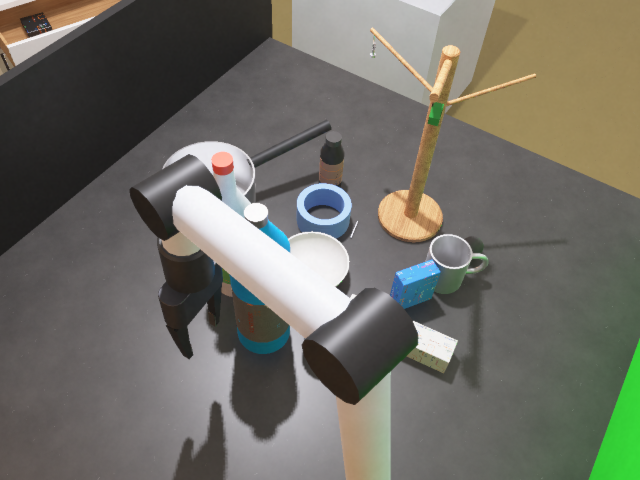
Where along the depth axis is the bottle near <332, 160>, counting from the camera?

114.2 cm

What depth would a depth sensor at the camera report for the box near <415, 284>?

99.7 cm

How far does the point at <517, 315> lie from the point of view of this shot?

105.5 cm

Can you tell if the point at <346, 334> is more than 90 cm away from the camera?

no

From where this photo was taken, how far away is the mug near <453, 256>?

109.4 cm

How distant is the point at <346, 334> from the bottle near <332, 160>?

74.0 cm

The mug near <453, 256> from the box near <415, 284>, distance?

13.6 cm

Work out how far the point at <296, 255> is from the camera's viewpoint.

110.2 cm

